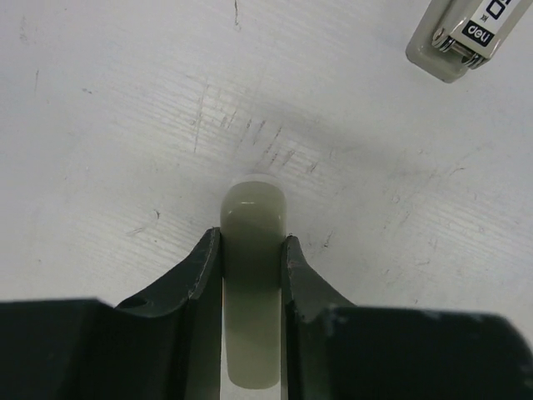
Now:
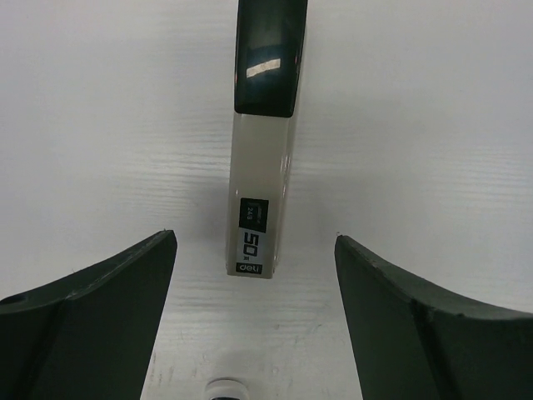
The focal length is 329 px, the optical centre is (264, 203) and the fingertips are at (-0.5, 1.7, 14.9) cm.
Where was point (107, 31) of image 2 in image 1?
out of view
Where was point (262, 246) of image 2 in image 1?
[511, 8]
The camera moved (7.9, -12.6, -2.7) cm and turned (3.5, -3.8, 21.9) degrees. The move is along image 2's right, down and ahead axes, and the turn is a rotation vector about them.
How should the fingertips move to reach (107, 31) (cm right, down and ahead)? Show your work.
In image 1: out of view, so can't triangulate
Depth ~ 18.3 cm
Right of the camera ~ -8.9 cm
Down from the camera ~ -9.7 cm
Offset = (right, down, depth) - fingertips = (-8.9, -9.7, 18.3) - (-0.5, 1.7, 14.9) = (-8.4, -11.4, 3.4) cm
Between the fingers? no
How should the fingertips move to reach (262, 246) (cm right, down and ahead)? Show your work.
In image 1: (511, 8)
Lens distortion: small
Without the rotation = (511, 8) rotated by (-3.5, 3.8, -21.9) degrees = (446, -55)
Shift in y = -55 - 246 = -301 px
Pixels from centre = -55 - 203 = -258 px
Depth = (focal length * move down - pixels from centre * move ahead) / shift = (329 * (-12.6) - (-258) * (-2.7)) / (-301) = (-4145.4 - 696.6) / (-301) = -4842 / (-301) = 16.1 cm
Right of the camera = (x - centre x) * depth / focal length = (262 - 264) * 16.1 / 329 = -0.1 cm
Down from the camera = (y - centre y) * depth / focal length = (246 - 203) * 16.1 / 329 = 2.1 cm
Offset = (right, down, depth) - fingertips = (-0.1, 2.1, 16.1) - (-0.5, 1.7, 14.9) = (0.4, 0.4, 1.2) cm
Between the fingers? maybe
